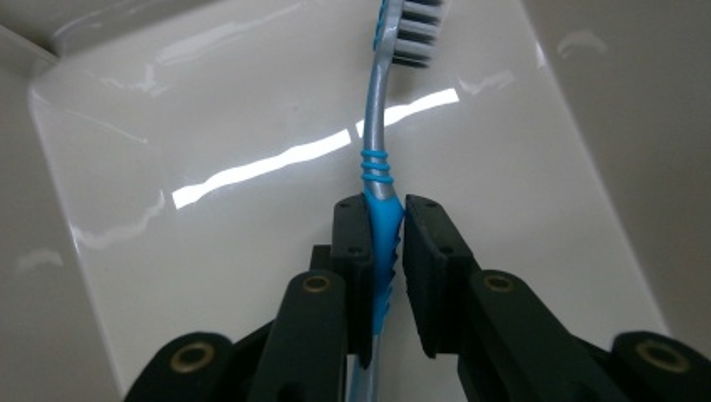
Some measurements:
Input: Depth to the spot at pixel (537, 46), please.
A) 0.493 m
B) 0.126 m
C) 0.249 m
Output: B
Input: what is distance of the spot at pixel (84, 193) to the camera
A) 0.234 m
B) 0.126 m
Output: B
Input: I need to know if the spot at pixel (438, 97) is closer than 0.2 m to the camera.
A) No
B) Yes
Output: B
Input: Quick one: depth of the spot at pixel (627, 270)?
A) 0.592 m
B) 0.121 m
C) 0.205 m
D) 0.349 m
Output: B
